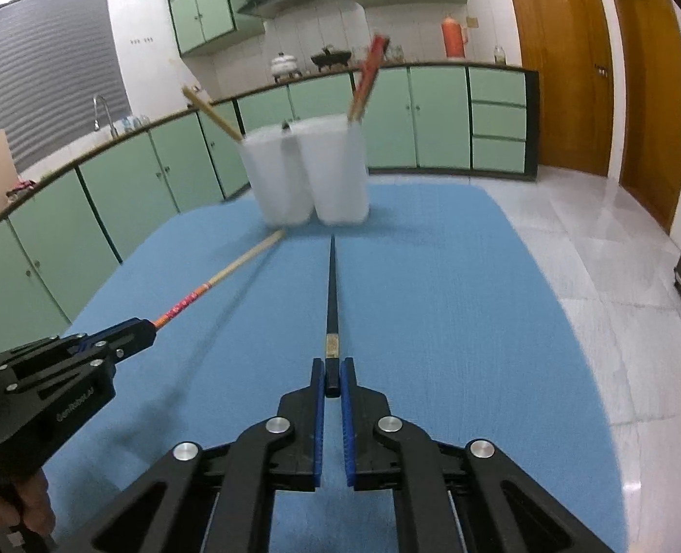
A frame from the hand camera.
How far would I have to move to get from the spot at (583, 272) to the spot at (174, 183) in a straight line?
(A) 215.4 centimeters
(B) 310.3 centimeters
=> A
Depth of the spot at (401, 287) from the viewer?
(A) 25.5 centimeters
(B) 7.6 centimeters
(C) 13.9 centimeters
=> A
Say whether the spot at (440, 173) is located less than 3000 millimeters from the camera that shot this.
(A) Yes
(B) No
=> A
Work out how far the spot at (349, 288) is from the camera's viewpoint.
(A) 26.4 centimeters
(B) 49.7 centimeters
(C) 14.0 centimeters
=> A
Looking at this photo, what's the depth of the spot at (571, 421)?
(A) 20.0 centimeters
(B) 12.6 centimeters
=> B
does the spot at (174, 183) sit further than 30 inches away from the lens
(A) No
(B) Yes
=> B
